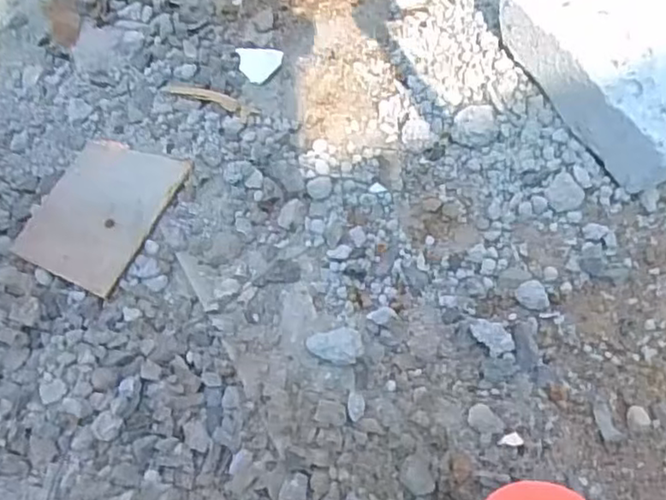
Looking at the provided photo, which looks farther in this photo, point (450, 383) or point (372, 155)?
point (372, 155)

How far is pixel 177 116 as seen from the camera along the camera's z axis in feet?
2.30

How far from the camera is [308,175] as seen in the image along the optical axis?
66.6cm

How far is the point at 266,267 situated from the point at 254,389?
0.12 m

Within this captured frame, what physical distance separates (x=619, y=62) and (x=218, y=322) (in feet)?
1.40

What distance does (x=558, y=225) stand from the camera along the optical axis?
0.61 m

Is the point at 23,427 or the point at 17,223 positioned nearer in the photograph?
the point at 23,427

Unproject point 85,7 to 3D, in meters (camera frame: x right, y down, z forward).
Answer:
(-0.280, -0.274, 0.754)

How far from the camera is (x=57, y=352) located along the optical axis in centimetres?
58.2

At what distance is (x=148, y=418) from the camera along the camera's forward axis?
55.6cm

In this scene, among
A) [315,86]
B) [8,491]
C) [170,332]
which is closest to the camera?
[8,491]

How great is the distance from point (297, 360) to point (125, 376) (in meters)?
0.15

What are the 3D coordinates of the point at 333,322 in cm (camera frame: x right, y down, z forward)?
(0.0, 6.6, 60.6)

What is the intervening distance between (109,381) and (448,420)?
291 millimetres

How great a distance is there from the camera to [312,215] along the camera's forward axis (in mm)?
654

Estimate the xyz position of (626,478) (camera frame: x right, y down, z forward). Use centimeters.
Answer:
(23.6, 18.3, 53.6)

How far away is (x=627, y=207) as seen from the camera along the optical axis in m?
0.61

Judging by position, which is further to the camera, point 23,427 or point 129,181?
point 129,181

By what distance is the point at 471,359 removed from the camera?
0.59m

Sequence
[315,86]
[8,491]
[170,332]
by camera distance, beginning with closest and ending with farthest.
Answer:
[8,491] → [170,332] → [315,86]

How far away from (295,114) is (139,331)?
27.4 cm

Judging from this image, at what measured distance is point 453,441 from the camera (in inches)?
22.22

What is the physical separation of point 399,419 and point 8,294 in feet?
1.21
